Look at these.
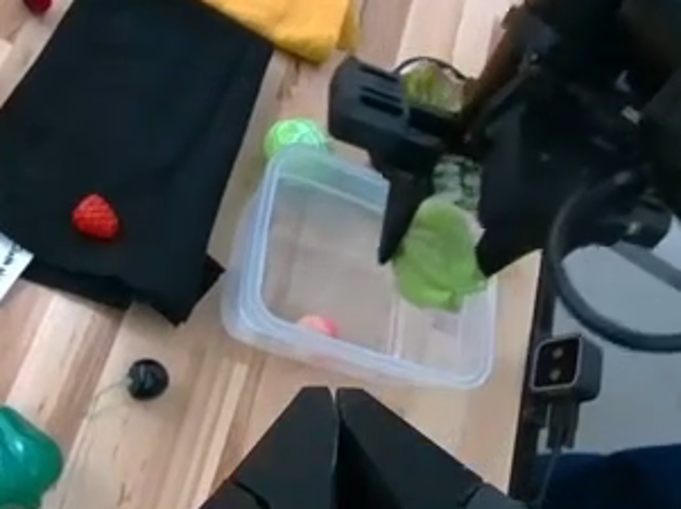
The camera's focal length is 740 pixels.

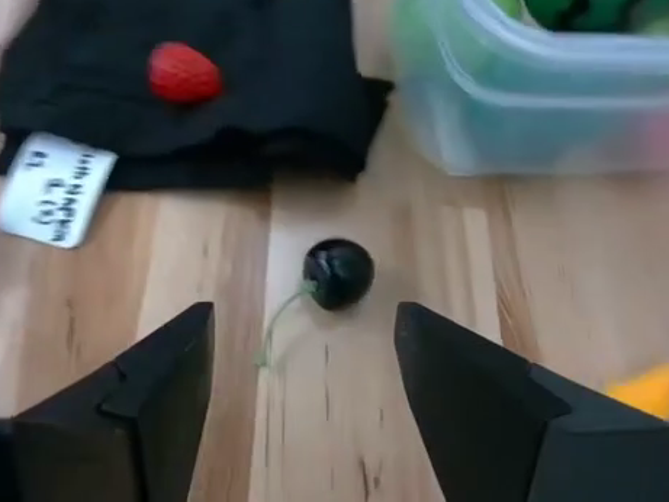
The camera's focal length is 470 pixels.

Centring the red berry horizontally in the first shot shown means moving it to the right.
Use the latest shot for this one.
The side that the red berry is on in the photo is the left.
